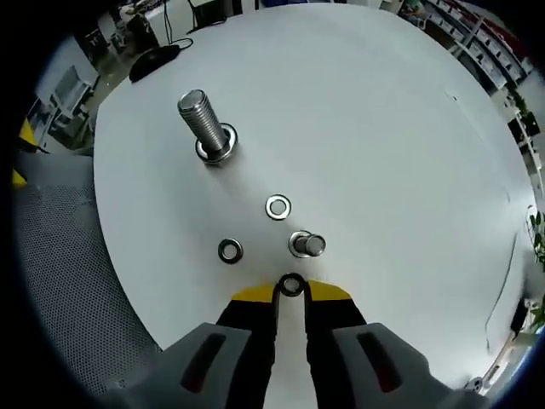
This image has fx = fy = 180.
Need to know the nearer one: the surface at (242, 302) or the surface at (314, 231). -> surface at (242, 302)
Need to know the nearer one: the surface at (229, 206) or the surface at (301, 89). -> surface at (229, 206)
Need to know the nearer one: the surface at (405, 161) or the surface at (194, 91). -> surface at (194, 91)
